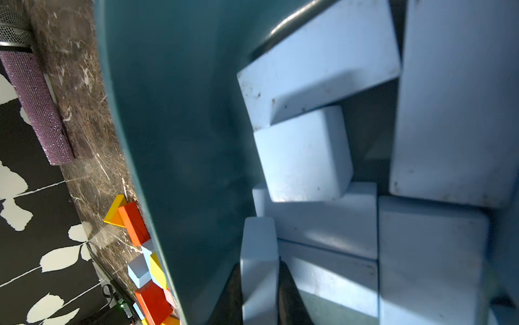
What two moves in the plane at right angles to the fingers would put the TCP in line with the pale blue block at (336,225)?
Right 3.5 cm and up 2.9 cm

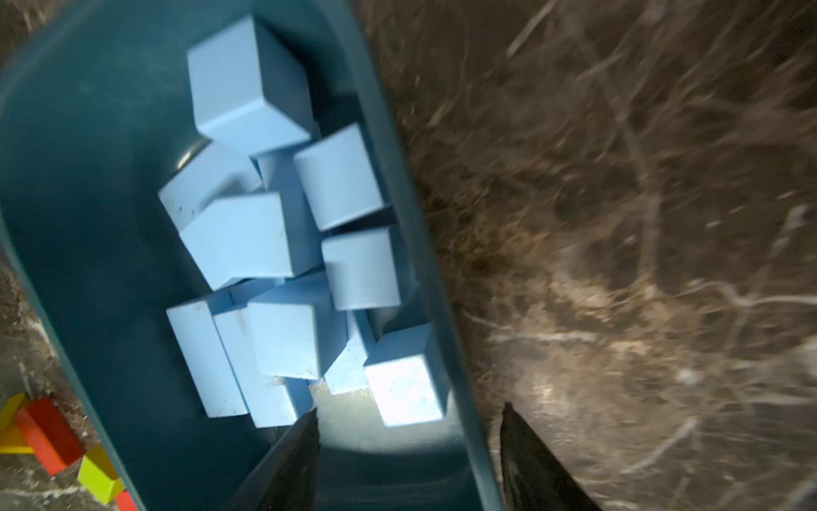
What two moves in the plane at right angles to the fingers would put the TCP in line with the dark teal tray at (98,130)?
Left 13.1 cm and up 8.1 cm

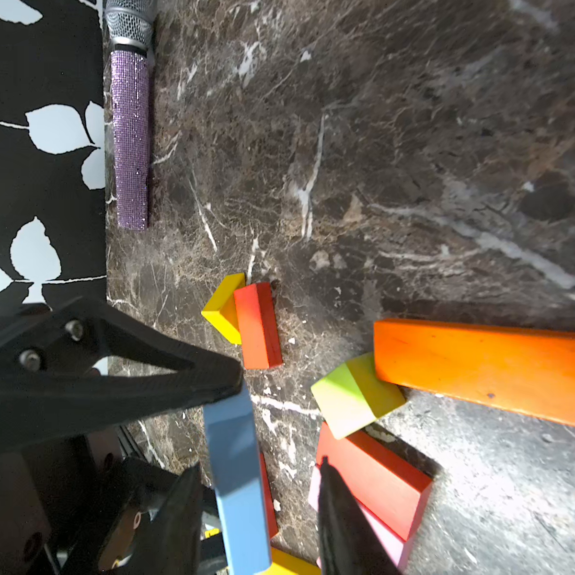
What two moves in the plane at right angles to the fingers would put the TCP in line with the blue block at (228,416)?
Left 0.8 cm and up 1.5 cm

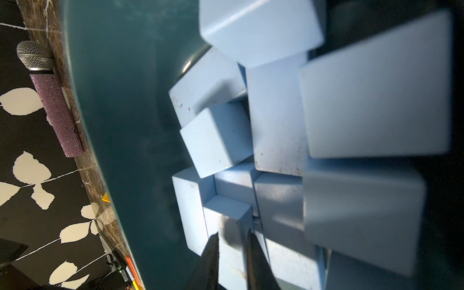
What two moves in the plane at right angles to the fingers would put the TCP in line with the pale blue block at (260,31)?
Right 0.8 cm and up 9.5 cm

